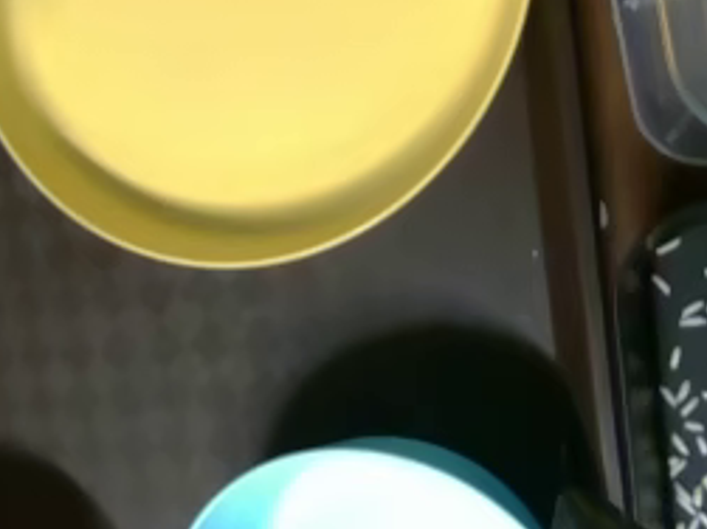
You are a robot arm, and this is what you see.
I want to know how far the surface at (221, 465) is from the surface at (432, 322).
8.9cm
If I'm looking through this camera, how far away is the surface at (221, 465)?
30.7cm
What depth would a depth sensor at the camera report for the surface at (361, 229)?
26.4cm
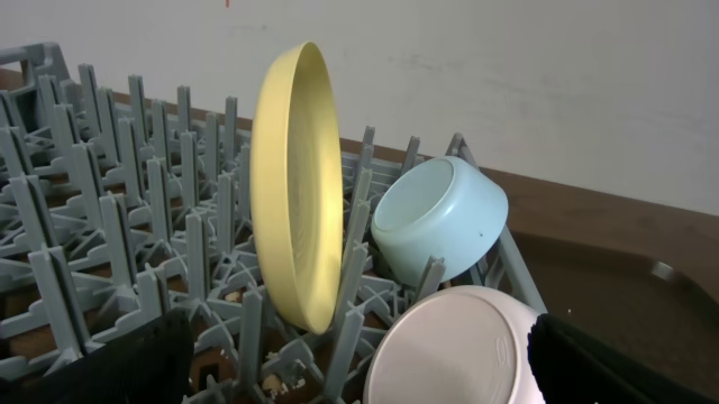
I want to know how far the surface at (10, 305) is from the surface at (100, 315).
6.6cm
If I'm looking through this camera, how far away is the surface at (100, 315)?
24.1cm
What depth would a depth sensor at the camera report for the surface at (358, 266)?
23.7cm
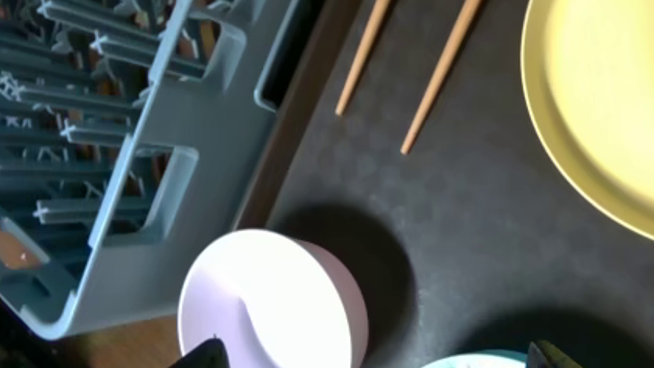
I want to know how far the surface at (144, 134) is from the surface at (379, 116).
12.8cm
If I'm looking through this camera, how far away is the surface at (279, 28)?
29.0cm
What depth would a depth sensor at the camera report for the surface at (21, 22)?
44.6cm
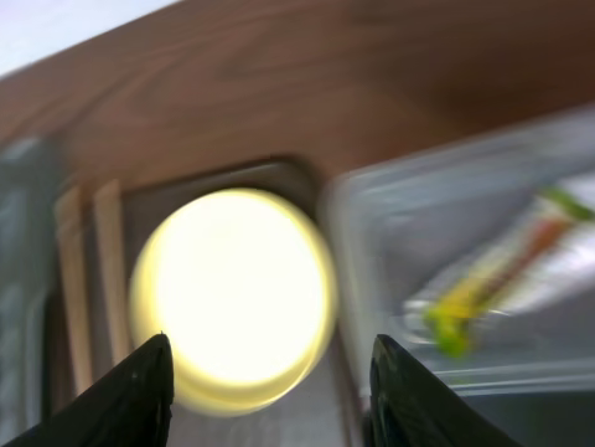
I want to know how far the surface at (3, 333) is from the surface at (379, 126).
39.4cm
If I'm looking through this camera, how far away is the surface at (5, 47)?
44.4cm
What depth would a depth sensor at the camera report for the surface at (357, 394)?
32.1cm
